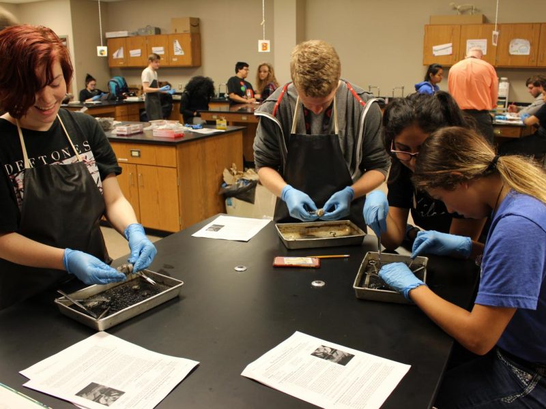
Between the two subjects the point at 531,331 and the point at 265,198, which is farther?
the point at 265,198

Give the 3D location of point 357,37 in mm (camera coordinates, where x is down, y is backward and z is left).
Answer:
(-2780, -7801, -1415)

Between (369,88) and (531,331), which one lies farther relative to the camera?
(369,88)

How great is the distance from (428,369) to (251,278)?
2.01 feet

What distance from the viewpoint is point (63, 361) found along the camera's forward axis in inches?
40.8

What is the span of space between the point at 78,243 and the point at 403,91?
701cm

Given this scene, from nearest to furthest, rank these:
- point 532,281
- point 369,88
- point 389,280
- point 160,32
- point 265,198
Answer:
point 532,281 < point 389,280 < point 265,198 < point 369,88 < point 160,32

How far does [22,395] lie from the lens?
3.01 ft

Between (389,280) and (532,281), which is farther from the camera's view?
(389,280)

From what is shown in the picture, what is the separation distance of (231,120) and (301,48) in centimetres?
464

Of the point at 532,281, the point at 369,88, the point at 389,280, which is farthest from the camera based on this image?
the point at 369,88

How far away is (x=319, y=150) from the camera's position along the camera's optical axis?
1952 millimetres

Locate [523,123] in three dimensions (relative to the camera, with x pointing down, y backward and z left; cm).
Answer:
(-91, -519, -278)

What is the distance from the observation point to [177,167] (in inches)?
144

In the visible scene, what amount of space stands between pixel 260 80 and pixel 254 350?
6652 millimetres

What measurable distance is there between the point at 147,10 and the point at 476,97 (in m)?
7.46

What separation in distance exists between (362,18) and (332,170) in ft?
21.5

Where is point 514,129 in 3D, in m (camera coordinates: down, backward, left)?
(-0.85, -5.24, -2.71)

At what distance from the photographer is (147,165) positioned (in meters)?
3.80

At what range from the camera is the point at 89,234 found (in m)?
1.48

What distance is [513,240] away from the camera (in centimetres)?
104

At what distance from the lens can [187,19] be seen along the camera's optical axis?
888 cm

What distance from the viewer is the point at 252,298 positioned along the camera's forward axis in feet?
4.32
